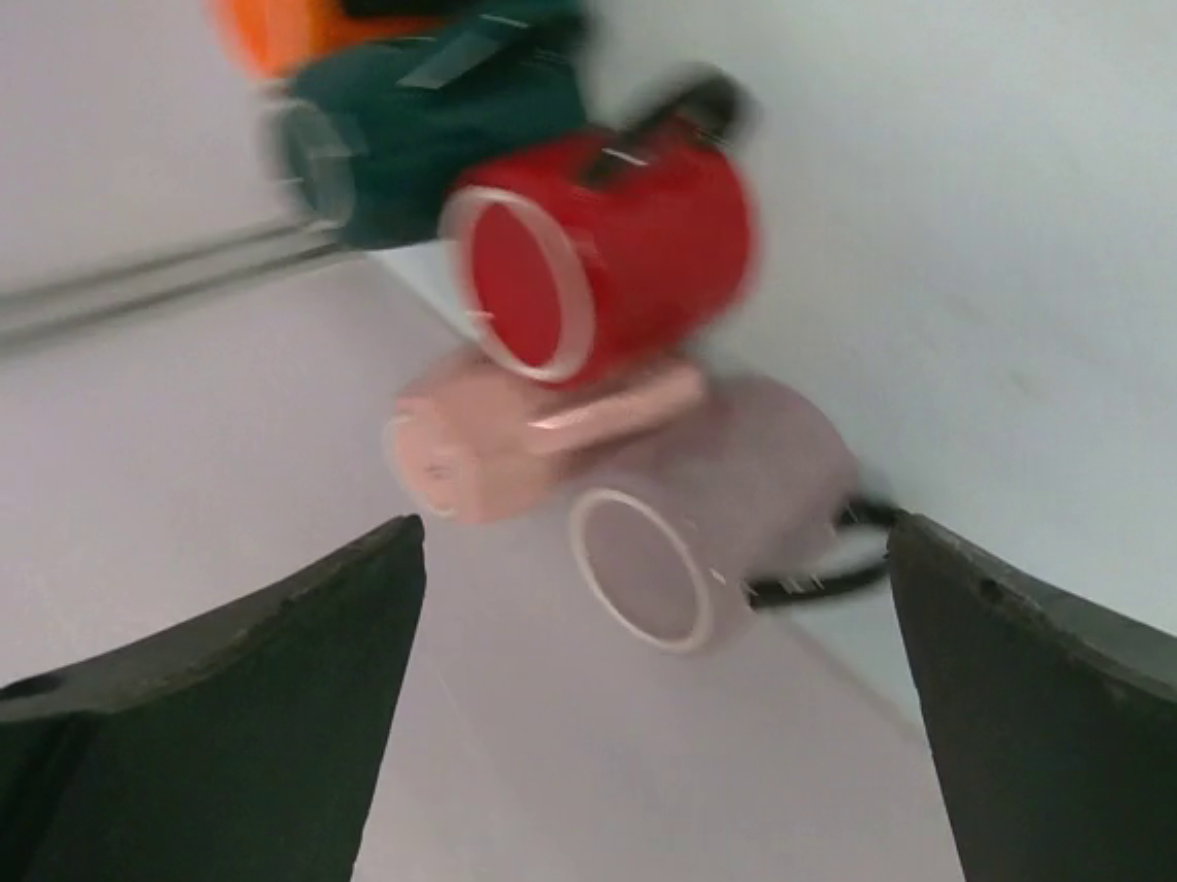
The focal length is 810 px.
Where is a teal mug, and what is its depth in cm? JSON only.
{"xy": [382, 120], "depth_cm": 29.3}
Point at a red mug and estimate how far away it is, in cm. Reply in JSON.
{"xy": [607, 244], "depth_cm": 26.0}
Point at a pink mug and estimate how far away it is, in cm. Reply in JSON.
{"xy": [730, 497], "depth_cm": 29.5}
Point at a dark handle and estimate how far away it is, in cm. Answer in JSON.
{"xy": [712, 99], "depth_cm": 29.4}
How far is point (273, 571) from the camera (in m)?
0.412
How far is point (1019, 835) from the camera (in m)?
0.094
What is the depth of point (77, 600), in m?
0.376
